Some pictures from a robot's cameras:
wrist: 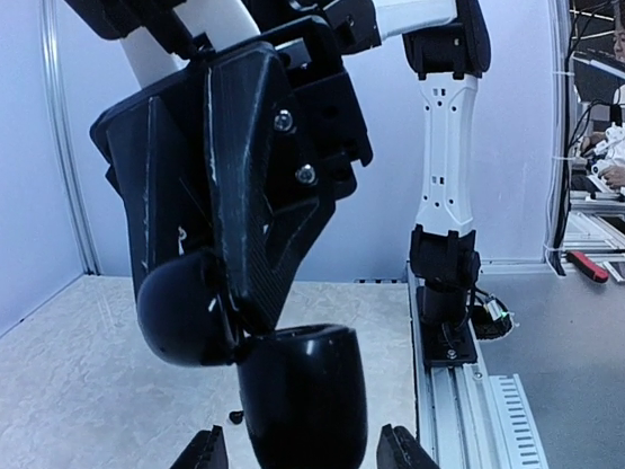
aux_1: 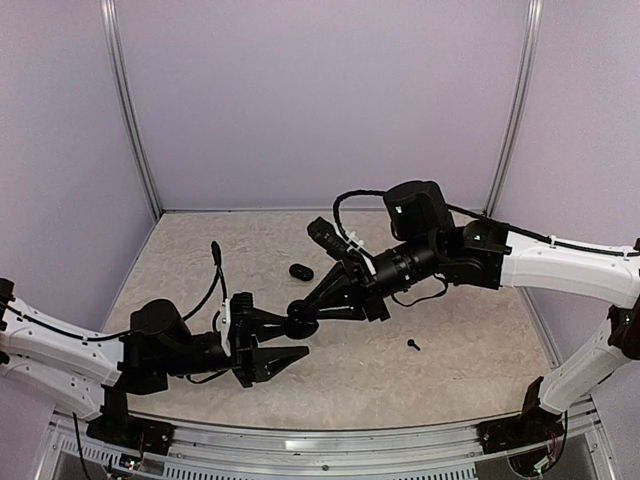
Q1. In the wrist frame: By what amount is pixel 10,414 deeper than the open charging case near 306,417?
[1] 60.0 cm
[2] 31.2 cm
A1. 2

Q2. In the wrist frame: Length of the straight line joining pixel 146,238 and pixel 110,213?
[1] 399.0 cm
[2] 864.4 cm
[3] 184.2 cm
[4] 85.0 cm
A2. 4

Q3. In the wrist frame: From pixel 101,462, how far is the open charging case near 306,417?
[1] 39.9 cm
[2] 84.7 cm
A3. 1

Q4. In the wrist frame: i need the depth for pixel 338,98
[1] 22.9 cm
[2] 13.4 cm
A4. 2

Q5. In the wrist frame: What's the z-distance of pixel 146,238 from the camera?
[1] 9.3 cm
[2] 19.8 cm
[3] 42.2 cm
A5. 1

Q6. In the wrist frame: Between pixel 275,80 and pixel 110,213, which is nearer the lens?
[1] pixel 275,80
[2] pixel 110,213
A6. 1

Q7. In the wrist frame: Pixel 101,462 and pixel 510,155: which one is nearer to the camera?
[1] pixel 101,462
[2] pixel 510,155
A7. 1

